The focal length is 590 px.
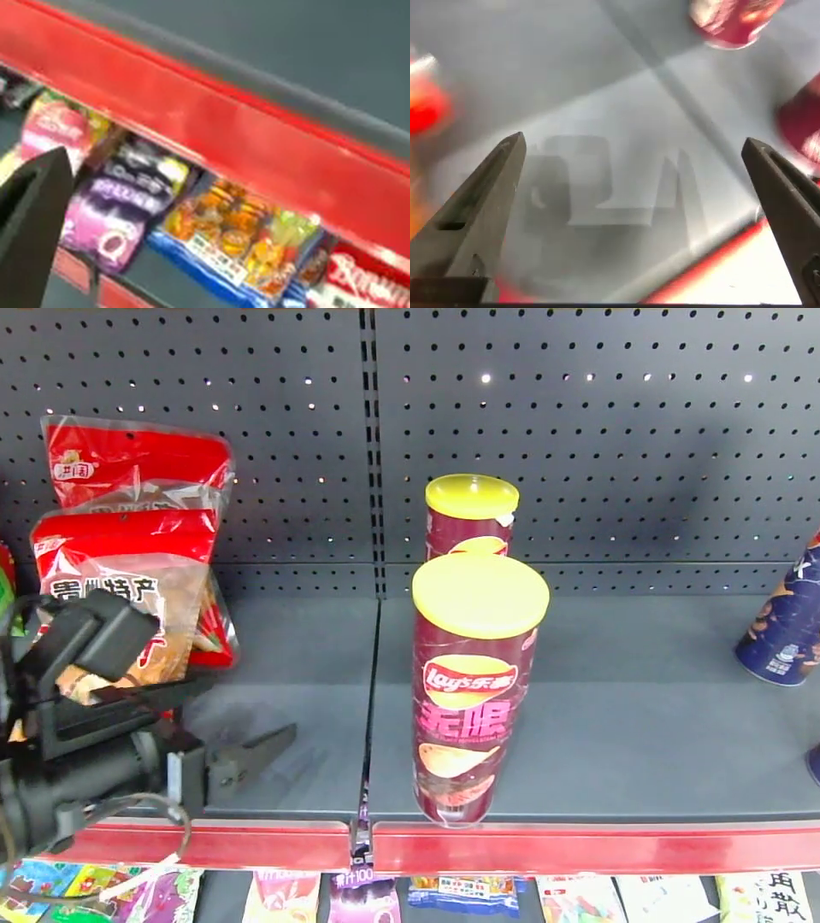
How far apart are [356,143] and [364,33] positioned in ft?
0.192

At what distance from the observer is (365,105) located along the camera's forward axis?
0.226 meters

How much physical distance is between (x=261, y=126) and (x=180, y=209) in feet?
1.423

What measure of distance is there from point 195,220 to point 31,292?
0.550 meters

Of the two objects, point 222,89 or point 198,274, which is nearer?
point 222,89

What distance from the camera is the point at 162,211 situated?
2.260 feet

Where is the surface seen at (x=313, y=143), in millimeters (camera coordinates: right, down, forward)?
(42, -4, 227)

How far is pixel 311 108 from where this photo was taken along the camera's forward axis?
9.07 inches

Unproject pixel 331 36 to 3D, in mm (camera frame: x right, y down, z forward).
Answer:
(54, -49, 254)

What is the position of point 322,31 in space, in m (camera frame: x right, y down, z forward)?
(0.051, -0.052, 0.256)

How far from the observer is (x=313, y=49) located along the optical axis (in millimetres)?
249

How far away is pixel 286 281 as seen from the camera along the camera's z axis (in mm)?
599

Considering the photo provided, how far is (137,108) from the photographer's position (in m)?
0.273

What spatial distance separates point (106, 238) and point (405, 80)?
19.58 inches

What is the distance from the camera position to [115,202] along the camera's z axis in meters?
0.701

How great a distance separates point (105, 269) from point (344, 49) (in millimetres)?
479

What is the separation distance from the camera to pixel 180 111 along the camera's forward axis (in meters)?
0.260

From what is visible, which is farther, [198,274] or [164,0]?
[198,274]

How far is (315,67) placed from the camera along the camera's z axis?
242mm
